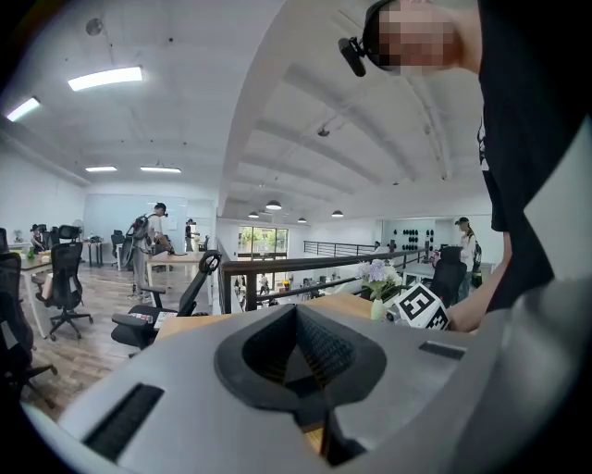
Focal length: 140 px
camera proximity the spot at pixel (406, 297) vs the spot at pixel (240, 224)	spot at pixel (406, 297)
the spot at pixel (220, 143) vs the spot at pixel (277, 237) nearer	spot at pixel (220, 143)
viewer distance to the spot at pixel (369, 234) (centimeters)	566
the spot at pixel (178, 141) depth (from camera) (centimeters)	262
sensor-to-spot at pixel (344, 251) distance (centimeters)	624
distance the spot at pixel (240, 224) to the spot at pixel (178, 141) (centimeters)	419
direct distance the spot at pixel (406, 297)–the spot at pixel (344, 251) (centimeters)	640
